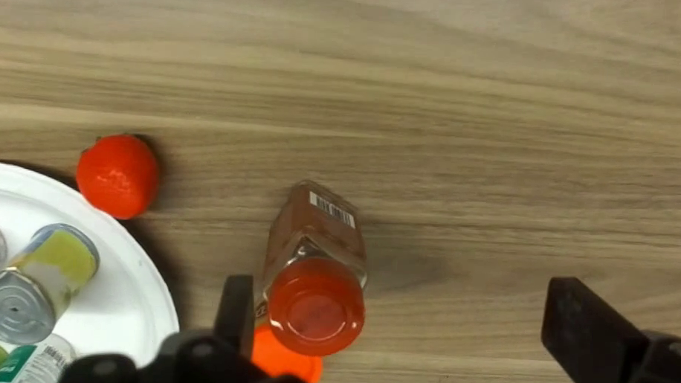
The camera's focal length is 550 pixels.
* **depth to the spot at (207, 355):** 10.9 cm
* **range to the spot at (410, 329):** 37.2 cm
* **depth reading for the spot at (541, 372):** 39.0 cm
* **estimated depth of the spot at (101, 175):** 27.8 cm
